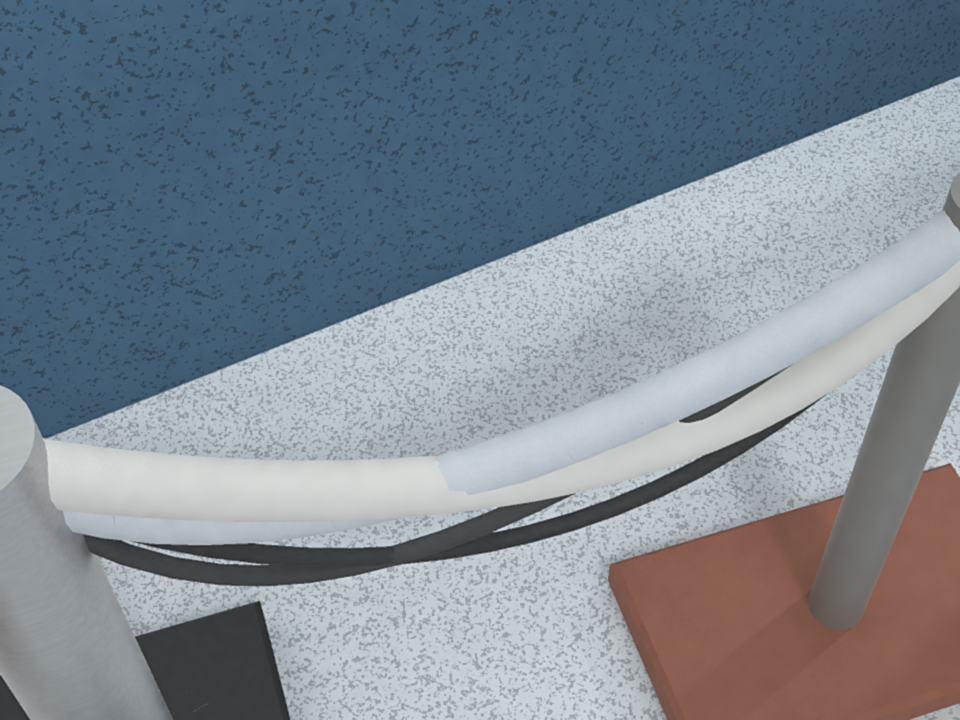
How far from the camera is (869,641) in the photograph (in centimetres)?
43.6

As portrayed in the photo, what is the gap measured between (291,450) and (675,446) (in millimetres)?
207

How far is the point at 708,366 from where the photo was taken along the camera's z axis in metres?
0.314

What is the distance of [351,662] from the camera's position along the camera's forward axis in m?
0.451

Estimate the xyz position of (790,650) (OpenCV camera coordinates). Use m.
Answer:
(0.095, 0.089, 0.434)

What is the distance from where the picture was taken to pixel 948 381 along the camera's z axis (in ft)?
1.106

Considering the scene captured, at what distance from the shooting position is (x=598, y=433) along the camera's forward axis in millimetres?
315

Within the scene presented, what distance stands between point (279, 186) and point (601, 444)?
1.375 ft

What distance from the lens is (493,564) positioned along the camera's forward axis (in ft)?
1.547

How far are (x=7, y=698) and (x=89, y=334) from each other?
31.2 centimetres

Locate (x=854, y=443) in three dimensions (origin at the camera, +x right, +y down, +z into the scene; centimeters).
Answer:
(13.2, 2.9, 49.8)

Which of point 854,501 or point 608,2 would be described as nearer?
point 854,501

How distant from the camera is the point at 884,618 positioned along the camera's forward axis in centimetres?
44.0

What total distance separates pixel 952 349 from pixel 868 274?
35 mm

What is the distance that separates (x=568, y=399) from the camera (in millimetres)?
512

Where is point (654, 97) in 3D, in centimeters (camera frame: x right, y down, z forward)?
(9.7, -14.6, 78.8)

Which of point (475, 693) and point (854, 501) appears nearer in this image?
point (854, 501)

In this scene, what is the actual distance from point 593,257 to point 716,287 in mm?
49

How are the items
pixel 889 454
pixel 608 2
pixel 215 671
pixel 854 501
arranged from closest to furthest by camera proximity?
pixel 889 454 → pixel 854 501 → pixel 215 671 → pixel 608 2

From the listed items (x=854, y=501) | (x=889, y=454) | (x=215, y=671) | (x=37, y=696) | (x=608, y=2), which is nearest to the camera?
(x=37, y=696)

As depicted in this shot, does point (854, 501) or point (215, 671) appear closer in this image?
point (854, 501)

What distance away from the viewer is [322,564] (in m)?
0.324

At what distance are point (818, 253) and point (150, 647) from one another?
29.2 centimetres
